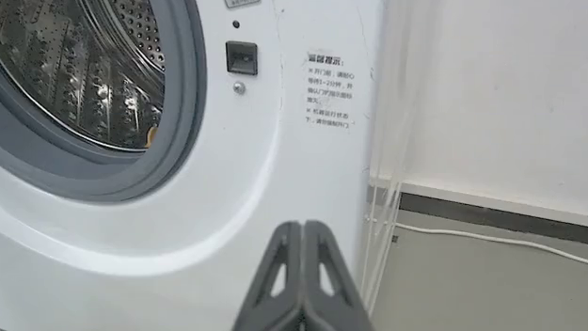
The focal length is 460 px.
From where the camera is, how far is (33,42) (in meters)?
0.565

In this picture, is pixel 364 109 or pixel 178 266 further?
pixel 178 266

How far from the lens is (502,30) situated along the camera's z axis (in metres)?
0.741

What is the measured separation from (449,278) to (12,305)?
2.268ft

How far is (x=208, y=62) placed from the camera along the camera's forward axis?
34.0 cm

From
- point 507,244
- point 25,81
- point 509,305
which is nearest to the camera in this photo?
point 25,81

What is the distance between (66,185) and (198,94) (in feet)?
0.672

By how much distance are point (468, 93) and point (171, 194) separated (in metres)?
0.584

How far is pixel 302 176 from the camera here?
33.5cm

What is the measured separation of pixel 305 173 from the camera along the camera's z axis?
33.3 cm

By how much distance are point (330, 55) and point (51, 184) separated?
0.345 meters

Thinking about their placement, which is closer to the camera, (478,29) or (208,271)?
(208,271)

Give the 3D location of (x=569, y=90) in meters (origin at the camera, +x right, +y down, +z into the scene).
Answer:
(0.444, -0.121, 0.750)

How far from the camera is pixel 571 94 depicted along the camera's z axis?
0.752 meters

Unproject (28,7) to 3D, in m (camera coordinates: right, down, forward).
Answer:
(-0.311, -0.184, 0.544)

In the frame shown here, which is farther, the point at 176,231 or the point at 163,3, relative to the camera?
the point at 176,231

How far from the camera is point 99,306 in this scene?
525 millimetres

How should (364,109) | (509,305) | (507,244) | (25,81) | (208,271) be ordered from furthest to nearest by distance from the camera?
(507,244), (509,305), (25,81), (208,271), (364,109)

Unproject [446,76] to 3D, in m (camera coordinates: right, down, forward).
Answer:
(0.260, -0.152, 0.803)

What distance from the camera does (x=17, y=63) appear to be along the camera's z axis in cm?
54.7

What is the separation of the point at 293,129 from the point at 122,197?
0.215m

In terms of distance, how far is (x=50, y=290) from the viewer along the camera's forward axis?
0.546 m

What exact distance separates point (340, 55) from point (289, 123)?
0.059 m
